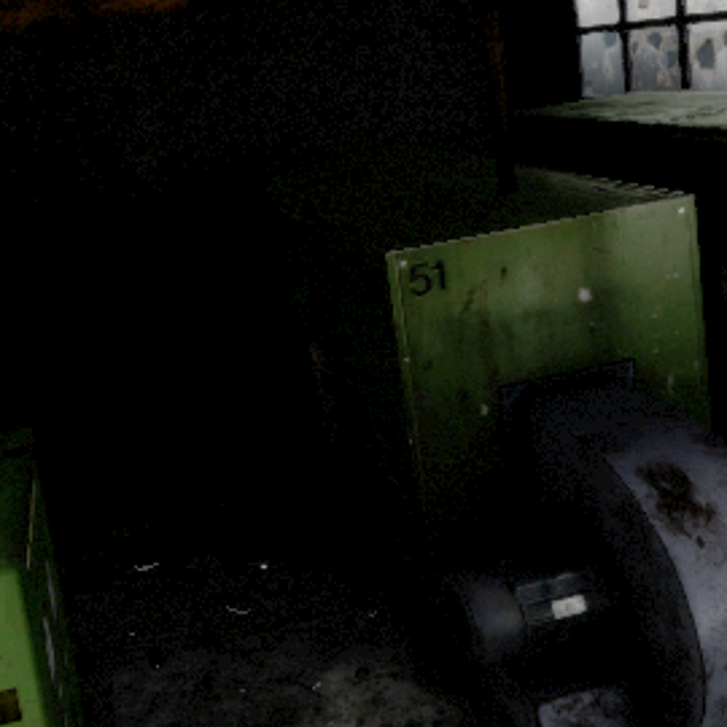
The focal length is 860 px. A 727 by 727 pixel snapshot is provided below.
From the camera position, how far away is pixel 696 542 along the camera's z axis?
15.6 feet

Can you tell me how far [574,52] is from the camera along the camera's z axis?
15.0 metres

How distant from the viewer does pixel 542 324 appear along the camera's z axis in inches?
223

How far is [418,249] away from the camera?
5.25 metres

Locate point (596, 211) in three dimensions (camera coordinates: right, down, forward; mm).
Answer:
(1386, -1003, 5597)

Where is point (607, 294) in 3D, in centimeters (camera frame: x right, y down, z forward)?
(145, -50, 576)

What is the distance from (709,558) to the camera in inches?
187

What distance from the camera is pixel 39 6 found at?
7.91 ft

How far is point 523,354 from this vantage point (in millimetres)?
5694

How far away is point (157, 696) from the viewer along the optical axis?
6426 mm

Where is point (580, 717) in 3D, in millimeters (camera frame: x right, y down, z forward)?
(1035, 1735, 5248)

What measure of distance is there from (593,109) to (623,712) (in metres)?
7.50

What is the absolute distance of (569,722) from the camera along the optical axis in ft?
17.2
